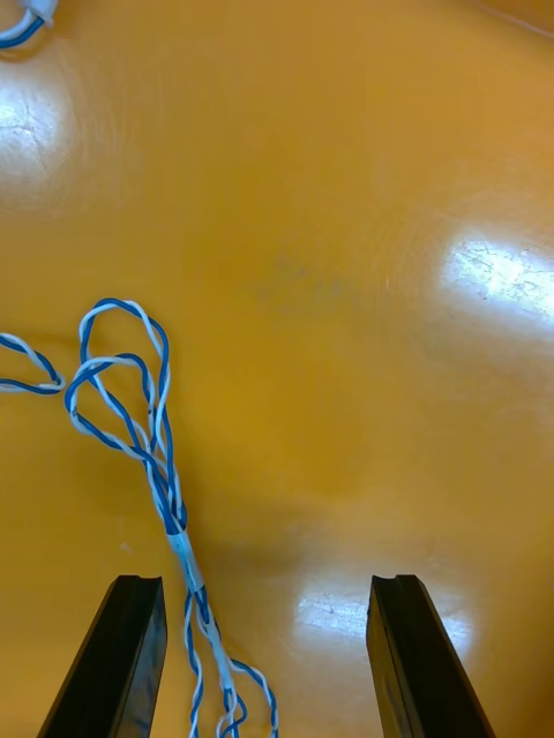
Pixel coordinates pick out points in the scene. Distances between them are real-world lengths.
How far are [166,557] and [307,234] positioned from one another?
9.0 centimetres

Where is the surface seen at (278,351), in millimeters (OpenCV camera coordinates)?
(3, -4, 107)

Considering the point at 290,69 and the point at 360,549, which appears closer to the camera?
the point at 290,69

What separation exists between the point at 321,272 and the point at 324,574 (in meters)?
0.082

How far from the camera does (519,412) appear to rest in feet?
0.379

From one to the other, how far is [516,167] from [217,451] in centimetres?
9.5

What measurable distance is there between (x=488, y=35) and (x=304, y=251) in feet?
0.187

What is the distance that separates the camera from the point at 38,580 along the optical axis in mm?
120

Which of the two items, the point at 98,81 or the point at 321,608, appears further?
the point at 321,608

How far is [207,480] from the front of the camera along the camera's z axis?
115 millimetres

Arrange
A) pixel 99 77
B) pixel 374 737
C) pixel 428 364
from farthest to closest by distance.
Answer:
pixel 374 737
pixel 428 364
pixel 99 77

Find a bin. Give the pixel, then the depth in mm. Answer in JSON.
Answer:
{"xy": [369, 232], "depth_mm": 101}

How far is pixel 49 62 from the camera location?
8.8 centimetres

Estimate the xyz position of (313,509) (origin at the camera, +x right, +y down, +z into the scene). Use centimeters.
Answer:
(1.2, 3.7, 12.0)

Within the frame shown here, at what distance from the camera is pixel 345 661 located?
13.4cm

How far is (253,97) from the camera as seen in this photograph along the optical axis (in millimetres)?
93

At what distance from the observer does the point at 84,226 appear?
0.319 feet

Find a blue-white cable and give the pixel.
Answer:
(156, 461)

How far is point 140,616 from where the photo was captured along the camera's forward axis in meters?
0.087
